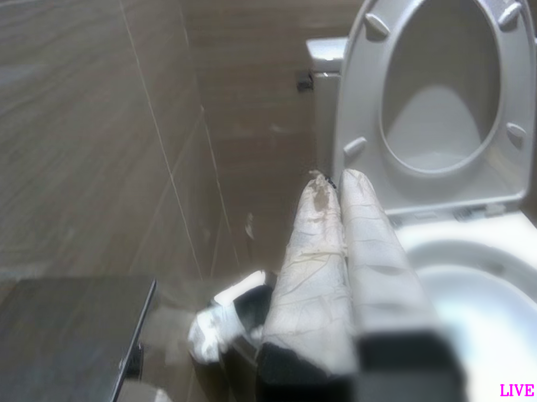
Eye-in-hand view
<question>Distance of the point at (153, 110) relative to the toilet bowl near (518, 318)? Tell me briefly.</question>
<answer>Looks like 0.735 meters.</answer>
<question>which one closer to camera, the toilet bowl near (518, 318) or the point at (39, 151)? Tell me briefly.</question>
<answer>It's the point at (39, 151).</answer>
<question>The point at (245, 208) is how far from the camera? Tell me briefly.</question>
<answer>Maybe 1.160 meters.</answer>
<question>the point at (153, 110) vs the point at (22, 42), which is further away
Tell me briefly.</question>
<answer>The point at (153, 110) is further away.</answer>
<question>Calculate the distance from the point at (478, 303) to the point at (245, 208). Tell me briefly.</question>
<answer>roughly 0.678 meters</answer>
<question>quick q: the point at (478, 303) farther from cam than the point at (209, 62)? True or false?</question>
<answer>False.</answer>
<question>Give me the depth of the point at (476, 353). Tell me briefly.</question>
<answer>About 0.686 meters from the camera.</answer>
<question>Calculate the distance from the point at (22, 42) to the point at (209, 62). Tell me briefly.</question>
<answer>It's about 0.625 meters.</answer>
